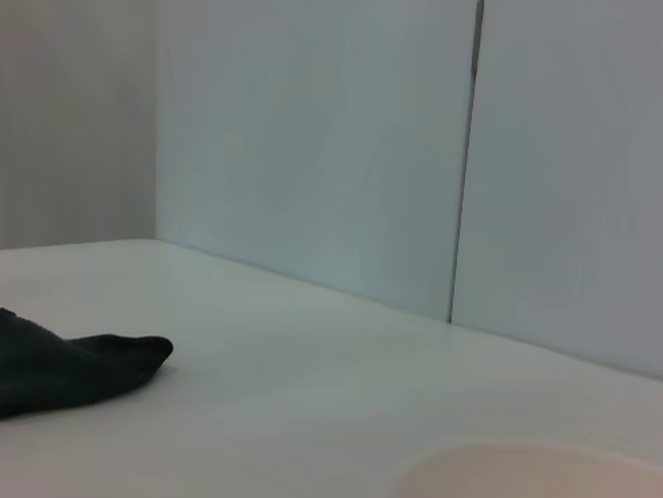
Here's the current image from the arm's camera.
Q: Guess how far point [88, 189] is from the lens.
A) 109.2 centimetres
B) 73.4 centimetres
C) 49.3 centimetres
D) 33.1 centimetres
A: A
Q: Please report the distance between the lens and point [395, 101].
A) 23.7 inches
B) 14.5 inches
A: A
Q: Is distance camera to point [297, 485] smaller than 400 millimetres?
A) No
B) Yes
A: B
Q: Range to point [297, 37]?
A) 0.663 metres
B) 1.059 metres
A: A
